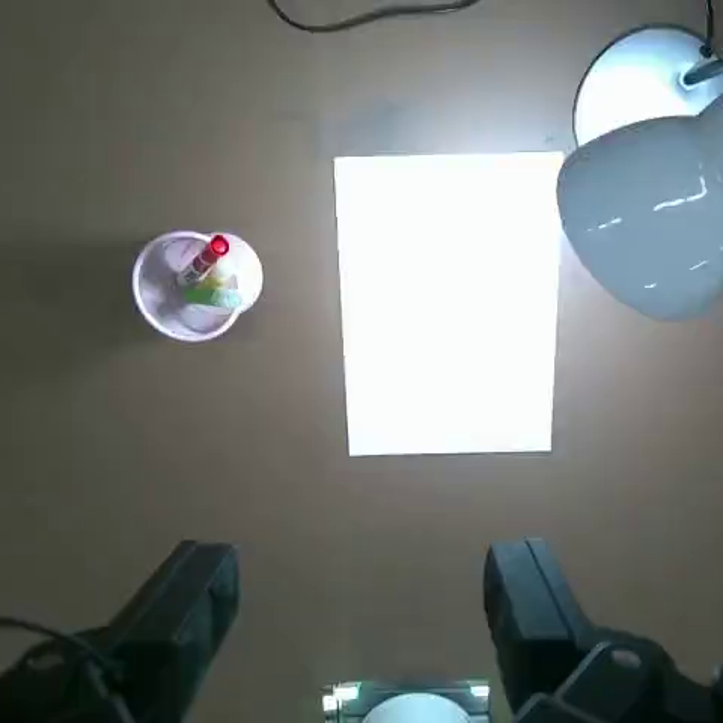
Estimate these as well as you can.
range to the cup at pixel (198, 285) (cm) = 48.1
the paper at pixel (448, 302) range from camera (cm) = 57.5
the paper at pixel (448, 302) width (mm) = 213
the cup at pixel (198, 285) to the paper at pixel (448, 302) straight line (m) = 0.234
